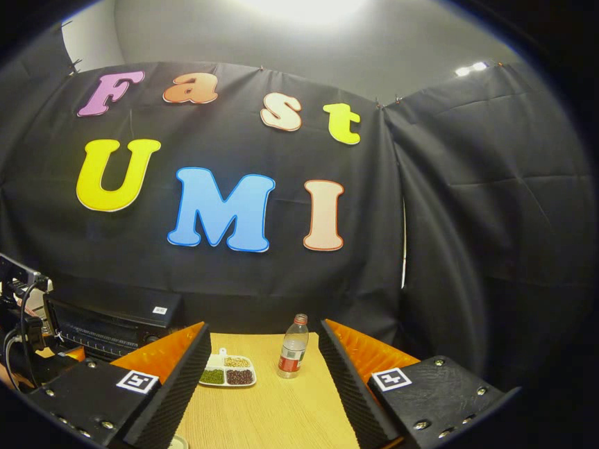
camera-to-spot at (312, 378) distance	0.46 meters
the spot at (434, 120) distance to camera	0.81 meters
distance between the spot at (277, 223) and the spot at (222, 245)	0.20 meters
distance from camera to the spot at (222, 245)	0.69 meters
